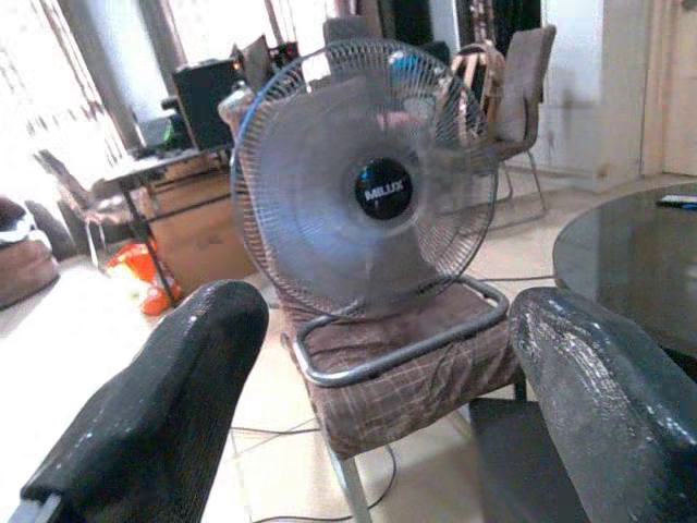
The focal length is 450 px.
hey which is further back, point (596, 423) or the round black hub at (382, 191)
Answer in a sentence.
That's the round black hub at (382, 191).
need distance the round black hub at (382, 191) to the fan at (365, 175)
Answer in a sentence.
The distance is about 0.036 m.
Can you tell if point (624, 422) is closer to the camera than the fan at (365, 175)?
yes
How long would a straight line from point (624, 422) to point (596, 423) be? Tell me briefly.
Straight line: 0.007 m.
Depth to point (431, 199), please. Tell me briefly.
Close to 0.736 m.
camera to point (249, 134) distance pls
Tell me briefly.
Maybe 0.667 m.
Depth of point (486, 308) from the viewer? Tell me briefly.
Around 0.837 m.
